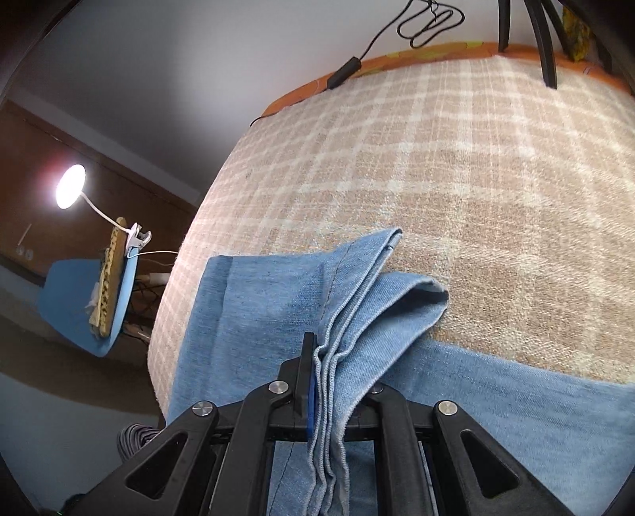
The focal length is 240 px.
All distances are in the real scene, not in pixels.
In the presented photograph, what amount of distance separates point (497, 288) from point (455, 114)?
0.144 meters

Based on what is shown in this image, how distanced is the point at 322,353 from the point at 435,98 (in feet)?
0.742

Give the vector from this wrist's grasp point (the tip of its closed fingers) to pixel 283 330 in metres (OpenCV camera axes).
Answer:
(-0.022, -0.004, 0.011)

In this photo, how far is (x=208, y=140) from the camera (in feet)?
2.362

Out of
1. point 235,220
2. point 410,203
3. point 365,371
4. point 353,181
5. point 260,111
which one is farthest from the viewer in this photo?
point 260,111

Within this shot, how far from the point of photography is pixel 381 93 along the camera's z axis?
20.5 cm

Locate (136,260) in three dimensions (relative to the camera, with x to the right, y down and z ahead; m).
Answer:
(-0.538, -0.044, 0.571)

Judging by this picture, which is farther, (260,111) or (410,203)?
(260,111)

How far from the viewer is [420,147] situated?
0.153 meters

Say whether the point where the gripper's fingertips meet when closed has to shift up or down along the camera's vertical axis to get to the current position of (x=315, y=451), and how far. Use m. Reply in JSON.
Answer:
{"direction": "down", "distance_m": 0.027}

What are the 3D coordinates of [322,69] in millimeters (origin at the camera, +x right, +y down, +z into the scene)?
(6, -362, 317)

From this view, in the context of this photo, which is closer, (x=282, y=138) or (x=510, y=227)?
(x=510, y=227)

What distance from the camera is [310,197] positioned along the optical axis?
20.8 centimetres

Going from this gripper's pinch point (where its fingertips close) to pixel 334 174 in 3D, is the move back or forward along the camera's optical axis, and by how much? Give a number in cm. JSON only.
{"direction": "forward", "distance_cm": 7.0}

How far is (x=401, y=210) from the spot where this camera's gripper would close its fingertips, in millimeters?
95

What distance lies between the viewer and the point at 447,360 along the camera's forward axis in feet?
0.322

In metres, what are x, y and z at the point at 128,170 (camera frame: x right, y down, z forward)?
(-1.130, -0.620, 1.014)

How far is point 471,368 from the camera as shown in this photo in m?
0.090

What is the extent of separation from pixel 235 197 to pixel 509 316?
33.1 cm

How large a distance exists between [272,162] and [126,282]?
1.924ft

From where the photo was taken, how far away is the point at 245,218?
270mm

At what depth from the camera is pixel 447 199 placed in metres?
0.129

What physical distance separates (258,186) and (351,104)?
15.1 centimetres

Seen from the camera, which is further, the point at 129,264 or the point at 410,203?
the point at 129,264

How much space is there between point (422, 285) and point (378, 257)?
0.025 m

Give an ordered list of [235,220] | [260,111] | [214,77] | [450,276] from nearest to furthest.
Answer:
[450,276] < [235,220] < [214,77] < [260,111]

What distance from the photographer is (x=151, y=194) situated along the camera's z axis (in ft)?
3.808
